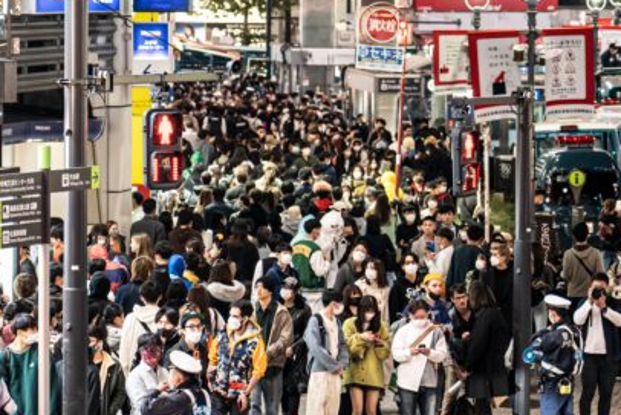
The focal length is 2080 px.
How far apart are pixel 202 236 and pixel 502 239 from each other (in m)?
4.34

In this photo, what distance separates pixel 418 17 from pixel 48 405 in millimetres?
44040

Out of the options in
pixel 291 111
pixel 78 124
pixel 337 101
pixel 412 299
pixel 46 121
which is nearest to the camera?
pixel 78 124

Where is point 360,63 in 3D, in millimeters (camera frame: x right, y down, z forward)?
(854, -2469, 35667)

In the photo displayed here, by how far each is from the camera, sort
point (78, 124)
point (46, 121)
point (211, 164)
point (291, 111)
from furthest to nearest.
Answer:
point (291, 111)
point (211, 164)
point (46, 121)
point (78, 124)

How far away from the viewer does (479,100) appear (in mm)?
22294

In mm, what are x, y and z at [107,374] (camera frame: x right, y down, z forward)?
(-1788, 1471, 18335)

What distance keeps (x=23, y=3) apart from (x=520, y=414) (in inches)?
404

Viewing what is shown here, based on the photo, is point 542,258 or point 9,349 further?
point 542,258

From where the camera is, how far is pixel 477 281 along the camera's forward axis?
22.5m

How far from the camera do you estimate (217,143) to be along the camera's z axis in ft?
137

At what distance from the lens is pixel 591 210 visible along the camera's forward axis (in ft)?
124

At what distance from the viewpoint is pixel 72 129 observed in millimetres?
17448

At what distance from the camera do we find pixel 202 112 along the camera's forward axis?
2240 inches

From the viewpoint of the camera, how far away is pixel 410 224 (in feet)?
95.7

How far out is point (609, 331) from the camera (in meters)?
22.7

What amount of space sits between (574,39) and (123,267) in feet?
19.6

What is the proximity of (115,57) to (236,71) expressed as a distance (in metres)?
44.5

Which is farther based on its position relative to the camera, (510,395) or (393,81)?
(393,81)

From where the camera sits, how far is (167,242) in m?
24.0

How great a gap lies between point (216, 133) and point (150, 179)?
21.1 m

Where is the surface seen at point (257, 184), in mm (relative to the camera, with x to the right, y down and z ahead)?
(-848, -369, 33398)

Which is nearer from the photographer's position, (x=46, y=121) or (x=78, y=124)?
(x=78, y=124)
